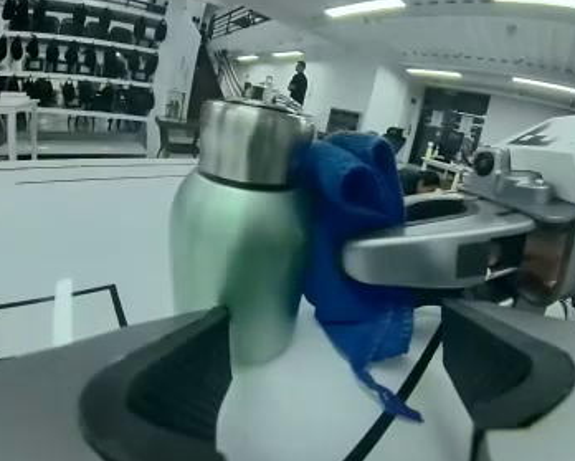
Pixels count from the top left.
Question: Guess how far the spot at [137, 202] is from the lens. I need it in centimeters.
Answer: 29.6 centimeters

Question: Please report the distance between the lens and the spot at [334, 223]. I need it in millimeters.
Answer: 122 millimeters

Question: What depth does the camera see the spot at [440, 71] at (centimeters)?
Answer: 338.1 centimeters

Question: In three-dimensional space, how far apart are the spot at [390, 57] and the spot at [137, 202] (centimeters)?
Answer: 509.5 centimeters

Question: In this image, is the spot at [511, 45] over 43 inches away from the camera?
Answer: Yes

